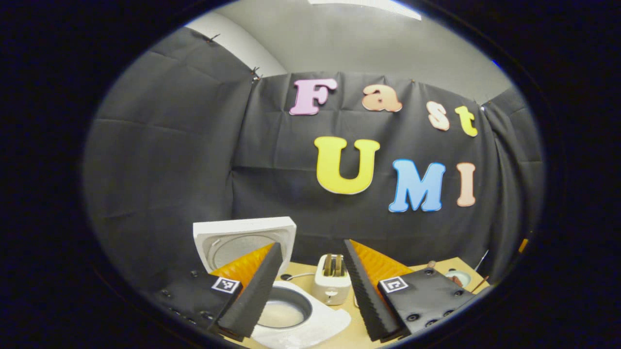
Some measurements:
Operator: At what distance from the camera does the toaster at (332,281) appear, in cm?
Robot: 41.6
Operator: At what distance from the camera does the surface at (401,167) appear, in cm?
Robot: 73.9
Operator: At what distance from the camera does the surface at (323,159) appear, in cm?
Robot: 82.6
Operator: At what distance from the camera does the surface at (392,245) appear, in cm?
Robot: 72.1
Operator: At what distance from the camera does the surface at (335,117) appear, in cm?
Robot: 83.7
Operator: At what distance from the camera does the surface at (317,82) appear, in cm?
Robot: 86.9
